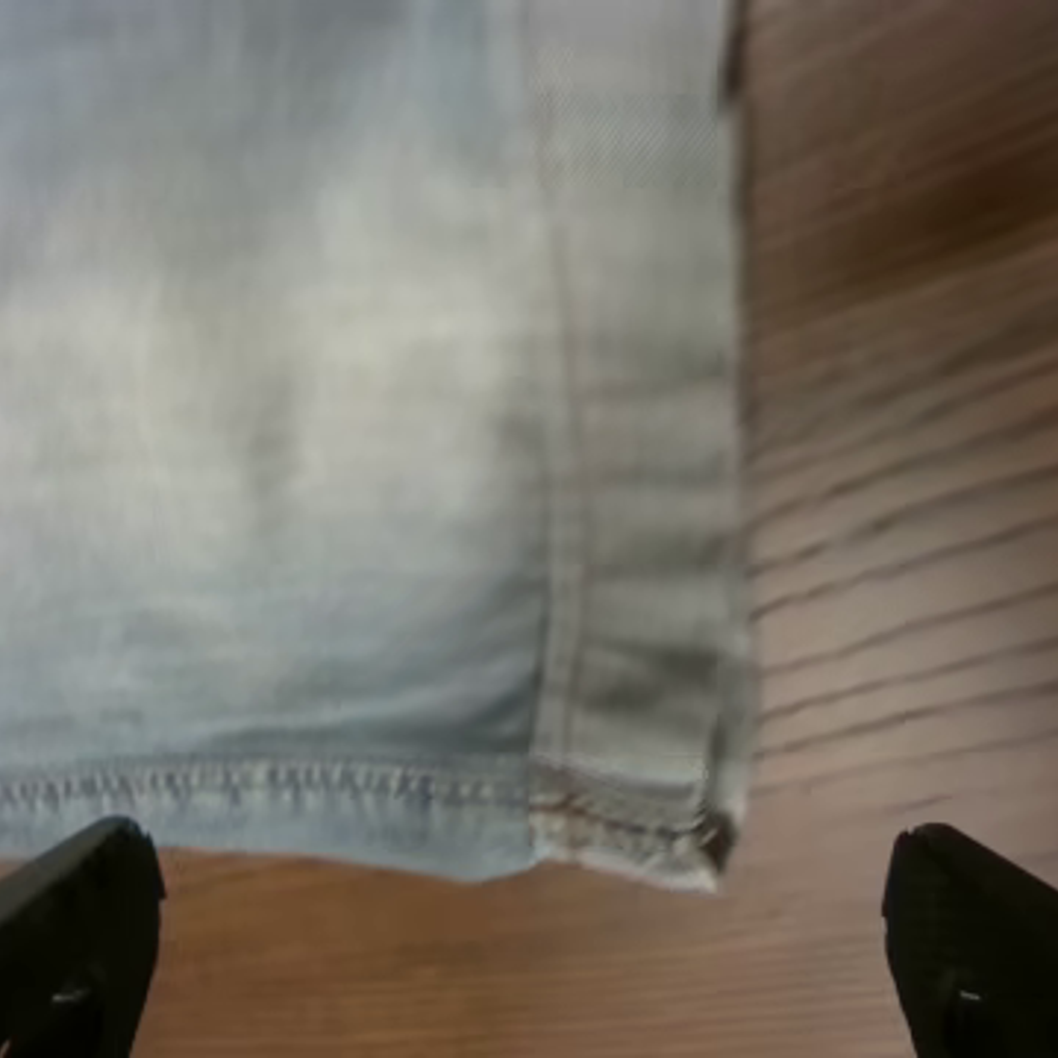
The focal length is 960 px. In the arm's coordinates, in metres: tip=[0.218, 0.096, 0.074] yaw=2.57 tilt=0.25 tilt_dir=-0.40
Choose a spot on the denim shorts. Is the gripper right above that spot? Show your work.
Denim shorts: pixel (166, 327)
Going straight down, the gripper lands at: (635, 522)
Error right in the picture ≈ -0.089 m
Error up in the picture ≈ 0.027 m
Picture right, in the arm's axes = (cos(yaw), sin(yaw)) = (cos(2.57), sin(2.57)) = (-0.841, 0.541)
Picture up, in the arm's axes = (-sin(yaw), cos(yaw)) = (-0.541, -0.841)
Move = error right * picture right + error up * picture up = -0.089 * (-0.841, 0.541) + 0.027 * (-0.541, -0.841) = (0.060, -0.071) m
Target = tip + move = (0.218, 0.096) + (0.060, -0.071) = (0.278, 0.025) m
Distance to move = sqrt(0.060^2 + (-0.071)^2) = 0.093 m
Lined up (within 0.02 m)? 0.093 >= 0.02, so no
